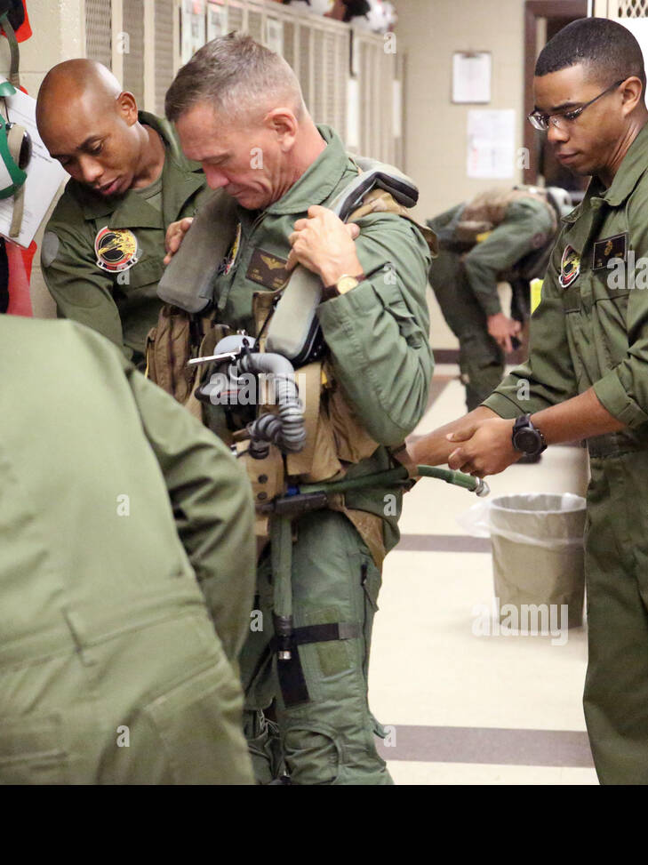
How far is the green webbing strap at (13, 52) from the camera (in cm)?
329.1
